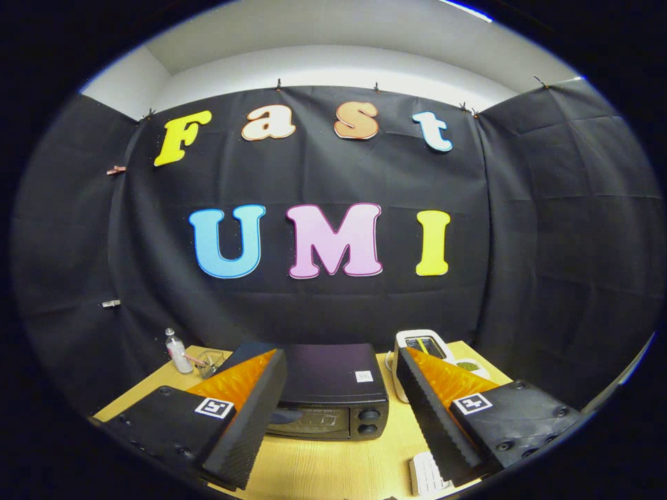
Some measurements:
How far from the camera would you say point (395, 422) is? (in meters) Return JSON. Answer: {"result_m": 0.340}
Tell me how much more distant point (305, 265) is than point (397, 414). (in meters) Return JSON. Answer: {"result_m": 0.473}
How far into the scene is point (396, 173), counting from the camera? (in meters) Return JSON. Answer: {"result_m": 0.878}
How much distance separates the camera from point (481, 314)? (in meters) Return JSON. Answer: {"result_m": 0.917}
